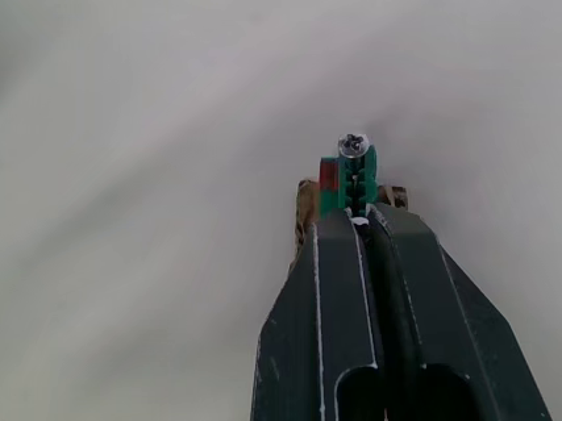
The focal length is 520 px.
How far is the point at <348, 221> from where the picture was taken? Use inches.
3.3 inches.
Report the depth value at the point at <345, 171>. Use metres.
0.107 metres.
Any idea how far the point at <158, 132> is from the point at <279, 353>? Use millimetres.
97 millimetres.
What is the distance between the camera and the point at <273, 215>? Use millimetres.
130 millimetres.
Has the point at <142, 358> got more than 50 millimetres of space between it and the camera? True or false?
True.
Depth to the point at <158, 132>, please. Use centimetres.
14.5 centimetres.
